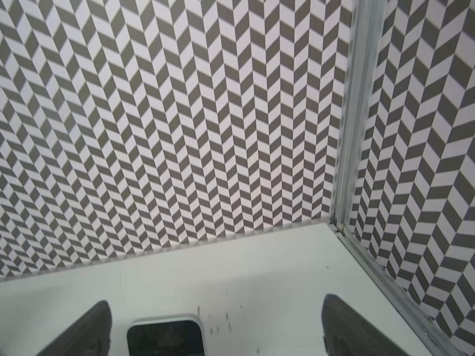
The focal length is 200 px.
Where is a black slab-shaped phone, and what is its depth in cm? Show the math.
Location: (165, 342)
Edge pixels: (128, 344), (202, 344)
Apparent size = 202 − 128 = 74 px
Actual size ≈ 6.7 cm
Depth = focal length × actual size / apparent size = 200 × 6.7 / 74 = 18.1 cm
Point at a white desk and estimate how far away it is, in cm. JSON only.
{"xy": [276, 272], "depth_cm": 40.5}
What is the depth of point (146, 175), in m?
0.46
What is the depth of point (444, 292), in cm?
30.2
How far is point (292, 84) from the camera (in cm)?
38.6
